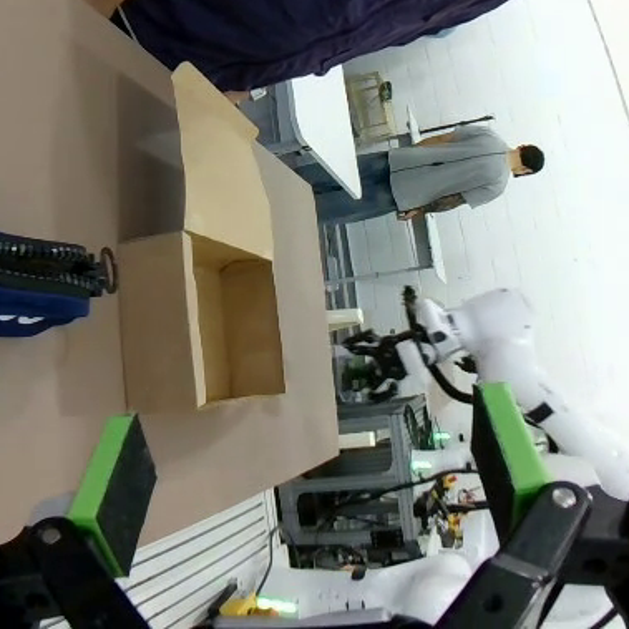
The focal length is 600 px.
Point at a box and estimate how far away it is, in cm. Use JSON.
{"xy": [193, 337], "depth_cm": 58.1}
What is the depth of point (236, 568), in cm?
97.3
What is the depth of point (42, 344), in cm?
48.9
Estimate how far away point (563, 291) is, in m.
4.042
